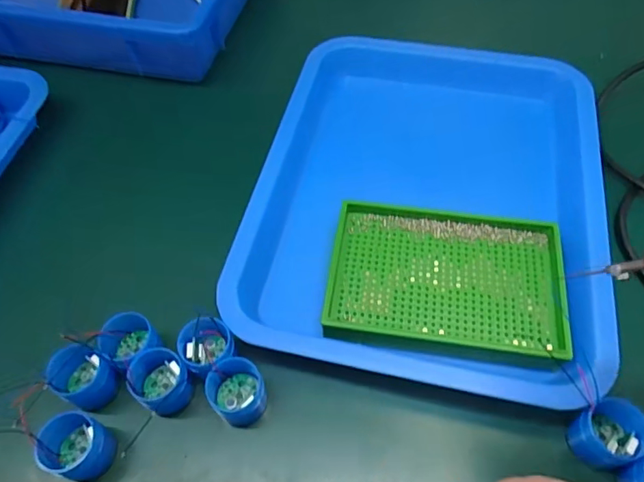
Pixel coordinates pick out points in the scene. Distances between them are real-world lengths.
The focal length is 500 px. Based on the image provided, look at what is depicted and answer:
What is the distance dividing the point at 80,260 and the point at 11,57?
0.214 meters

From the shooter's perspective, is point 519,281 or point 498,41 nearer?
point 519,281

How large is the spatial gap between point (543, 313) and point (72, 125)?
1.315 ft

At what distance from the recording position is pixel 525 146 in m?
0.397

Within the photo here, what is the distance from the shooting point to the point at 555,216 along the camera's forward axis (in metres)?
0.341

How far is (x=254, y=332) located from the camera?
0.281m

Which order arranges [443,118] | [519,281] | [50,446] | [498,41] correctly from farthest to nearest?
[498,41] → [443,118] → [519,281] → [50,446]

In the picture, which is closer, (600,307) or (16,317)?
(600,307)

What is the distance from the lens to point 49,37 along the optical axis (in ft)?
1.450

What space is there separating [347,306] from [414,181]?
15.3cm

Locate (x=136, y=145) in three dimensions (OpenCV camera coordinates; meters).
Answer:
(-0.177, -0.092, 0.475)

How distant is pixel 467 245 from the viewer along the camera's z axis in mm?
317

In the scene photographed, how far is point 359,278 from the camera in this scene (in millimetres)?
308

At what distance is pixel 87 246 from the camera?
0.431 meters

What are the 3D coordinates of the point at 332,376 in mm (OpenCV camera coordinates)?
(6, 77, 284)

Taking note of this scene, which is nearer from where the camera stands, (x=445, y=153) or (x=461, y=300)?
(x=461, y=300)

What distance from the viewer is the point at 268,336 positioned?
0.922 ft

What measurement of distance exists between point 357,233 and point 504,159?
0.157 metres

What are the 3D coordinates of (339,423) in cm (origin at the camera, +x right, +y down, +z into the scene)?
(0.9, 10.0, 27.1)

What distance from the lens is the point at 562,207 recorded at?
0.338 meters

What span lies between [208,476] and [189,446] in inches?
0.76

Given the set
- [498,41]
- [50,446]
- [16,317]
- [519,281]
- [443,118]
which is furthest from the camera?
[498,41]

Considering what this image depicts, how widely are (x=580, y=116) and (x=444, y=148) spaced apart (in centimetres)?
10.1
